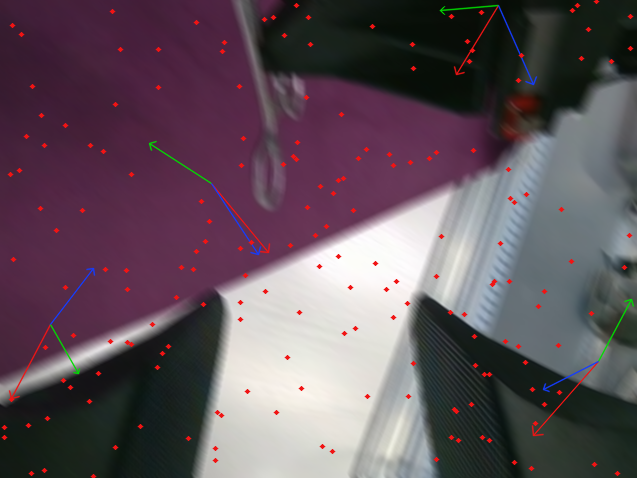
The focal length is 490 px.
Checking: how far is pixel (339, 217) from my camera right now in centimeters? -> Depth: 33.6 centimetres.
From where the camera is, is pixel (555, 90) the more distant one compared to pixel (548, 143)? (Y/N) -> N
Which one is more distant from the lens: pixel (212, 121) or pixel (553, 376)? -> Pixel (212, 121) lies farther out.
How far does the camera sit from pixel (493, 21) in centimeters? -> Depth: 11.6 centimetres.
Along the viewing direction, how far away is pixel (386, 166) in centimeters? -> Estimated at 36.1 centimetres.
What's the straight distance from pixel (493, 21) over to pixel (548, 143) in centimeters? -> That's roughly 48.2 centimetres.
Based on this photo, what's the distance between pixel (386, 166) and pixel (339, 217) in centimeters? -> ~5.9 centimetres
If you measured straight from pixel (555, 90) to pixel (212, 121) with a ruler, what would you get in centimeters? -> Around 18.1 centimetres.
